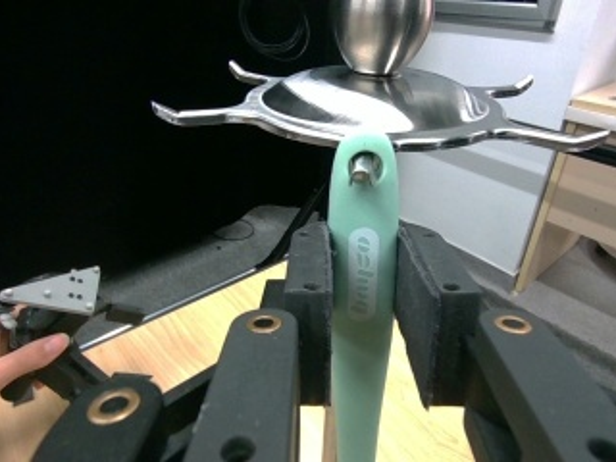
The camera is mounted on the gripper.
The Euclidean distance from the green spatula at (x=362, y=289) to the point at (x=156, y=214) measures 1.63 meters.
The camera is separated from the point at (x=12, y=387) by 0.42 meters.
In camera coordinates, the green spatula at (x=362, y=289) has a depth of 0.10 meters.
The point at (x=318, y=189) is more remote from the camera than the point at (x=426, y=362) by 1.65 meters.
